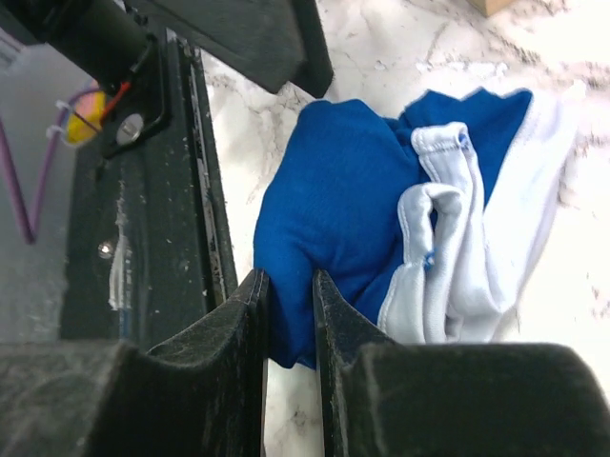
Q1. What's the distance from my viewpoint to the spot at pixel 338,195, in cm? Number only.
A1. 13.8

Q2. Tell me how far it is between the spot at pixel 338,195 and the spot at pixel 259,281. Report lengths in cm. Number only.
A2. 4.2

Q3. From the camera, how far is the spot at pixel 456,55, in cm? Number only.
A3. 18.4

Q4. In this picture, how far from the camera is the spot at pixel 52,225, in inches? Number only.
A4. 12.4

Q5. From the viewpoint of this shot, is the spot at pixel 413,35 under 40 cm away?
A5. yes

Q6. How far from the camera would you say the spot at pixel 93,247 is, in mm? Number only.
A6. 270

